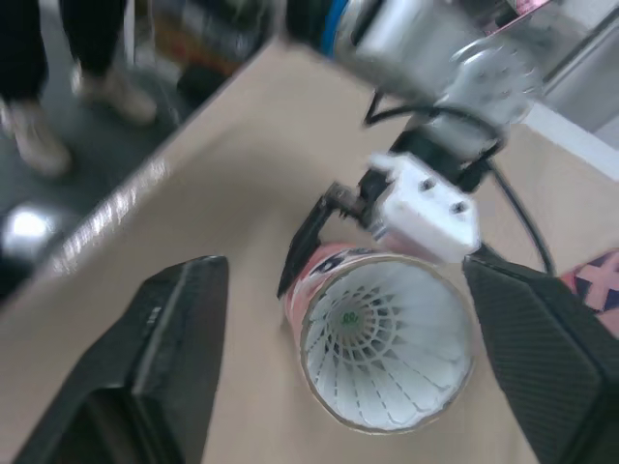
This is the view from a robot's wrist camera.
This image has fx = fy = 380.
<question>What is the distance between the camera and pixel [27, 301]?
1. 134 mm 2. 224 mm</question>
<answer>2. 224 mm</answer>
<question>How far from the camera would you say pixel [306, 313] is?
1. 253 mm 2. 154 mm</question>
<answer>2. 154 mm</answer>
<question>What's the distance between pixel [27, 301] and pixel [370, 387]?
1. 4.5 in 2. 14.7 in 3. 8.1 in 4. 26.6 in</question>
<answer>3. 8.1 in</answer>
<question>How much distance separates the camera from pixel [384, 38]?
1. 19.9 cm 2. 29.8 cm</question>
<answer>1. 19.9 cm</answer>
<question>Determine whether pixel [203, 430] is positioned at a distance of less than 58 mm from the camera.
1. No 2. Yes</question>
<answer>1. No</answer>
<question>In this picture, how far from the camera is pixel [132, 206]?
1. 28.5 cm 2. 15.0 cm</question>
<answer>1. 28.5 cm</answer>
